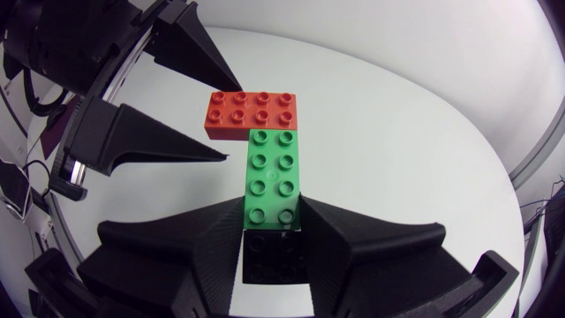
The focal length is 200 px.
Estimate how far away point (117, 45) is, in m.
0.07
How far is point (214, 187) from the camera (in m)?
0.30
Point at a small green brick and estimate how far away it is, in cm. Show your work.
Position in the image: (271, 179)
Edges: (246, 179), (298, 179)
Span in the image = 298 − 246 = 52 px
Real span ≈ 3.2 cm
Depth = focal length × real span / span in the image = 200 × 3.2 / 52 = 12.3 cm
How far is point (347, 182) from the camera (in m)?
0.31
